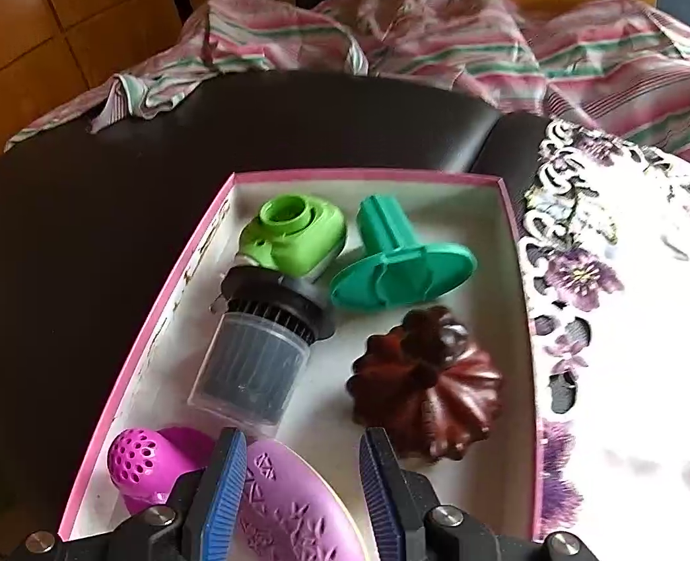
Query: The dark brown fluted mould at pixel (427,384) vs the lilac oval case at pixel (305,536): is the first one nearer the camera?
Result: no
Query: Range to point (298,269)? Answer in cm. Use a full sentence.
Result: The distance between the lens and point (298,269) is 21.4 centimeters.
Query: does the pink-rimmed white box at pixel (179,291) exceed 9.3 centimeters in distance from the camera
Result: yes
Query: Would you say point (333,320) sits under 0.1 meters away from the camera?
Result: no
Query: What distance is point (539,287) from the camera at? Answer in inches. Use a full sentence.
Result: Point (539,287) sits 8.8 inches from the camera.
